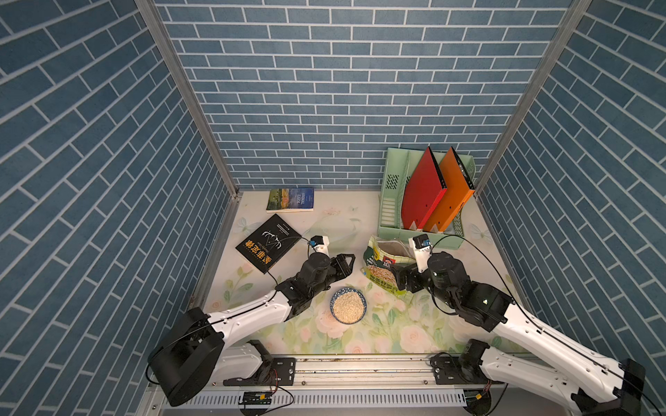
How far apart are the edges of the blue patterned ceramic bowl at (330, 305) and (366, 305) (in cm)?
11.7
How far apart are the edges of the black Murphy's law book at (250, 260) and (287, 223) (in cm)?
20.4
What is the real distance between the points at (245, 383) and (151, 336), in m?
0.302
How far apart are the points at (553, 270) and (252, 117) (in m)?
1.175
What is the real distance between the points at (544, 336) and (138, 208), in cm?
97.4
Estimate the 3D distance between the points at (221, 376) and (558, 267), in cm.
97.6
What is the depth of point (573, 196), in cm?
74.9
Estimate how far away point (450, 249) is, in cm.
100.1
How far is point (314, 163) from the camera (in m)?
1.145
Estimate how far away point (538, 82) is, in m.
0.860
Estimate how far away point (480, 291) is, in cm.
53.8
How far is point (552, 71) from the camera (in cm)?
83.0
